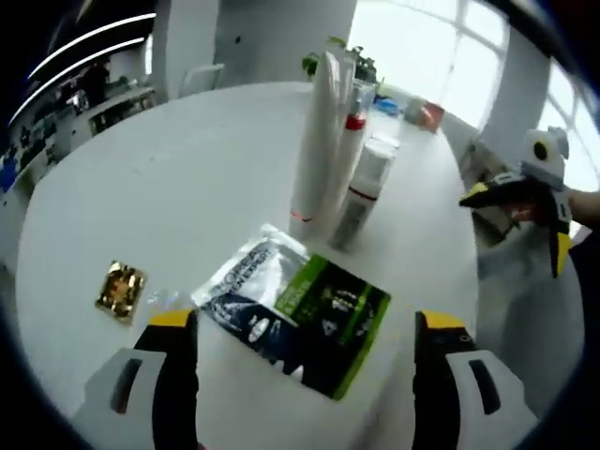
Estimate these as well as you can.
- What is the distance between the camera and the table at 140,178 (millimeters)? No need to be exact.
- around 253 mm
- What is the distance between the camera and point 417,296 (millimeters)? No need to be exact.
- around 193 mm
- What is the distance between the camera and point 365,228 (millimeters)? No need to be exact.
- around 255 mm
